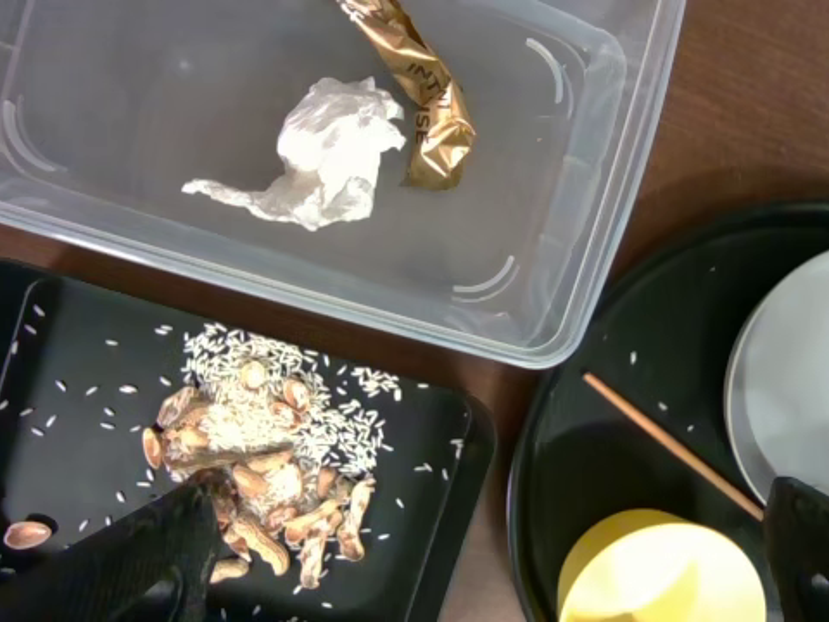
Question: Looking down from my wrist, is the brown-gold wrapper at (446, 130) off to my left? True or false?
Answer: true

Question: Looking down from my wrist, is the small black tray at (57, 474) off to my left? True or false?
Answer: true

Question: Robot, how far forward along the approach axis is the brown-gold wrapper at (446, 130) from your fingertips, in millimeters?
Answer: around 226 millimeters

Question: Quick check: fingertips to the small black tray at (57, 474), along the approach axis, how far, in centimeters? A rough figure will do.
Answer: around 16 centimeters

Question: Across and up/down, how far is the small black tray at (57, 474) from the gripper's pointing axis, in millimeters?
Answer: left: 241 millimeters, then down: 143 millimeters

